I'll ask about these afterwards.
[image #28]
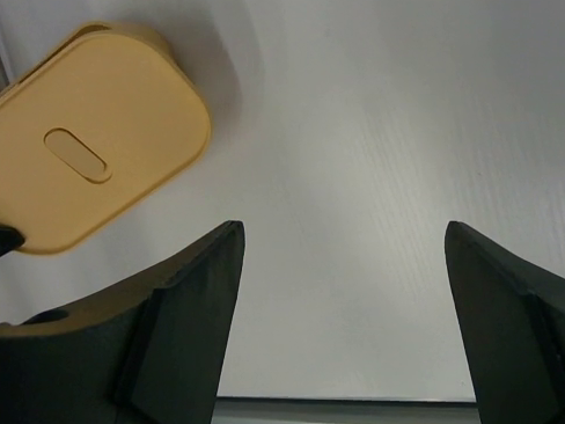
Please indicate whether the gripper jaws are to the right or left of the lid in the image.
right
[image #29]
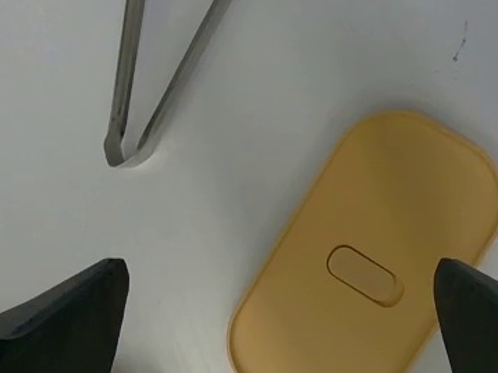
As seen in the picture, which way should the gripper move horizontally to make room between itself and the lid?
left
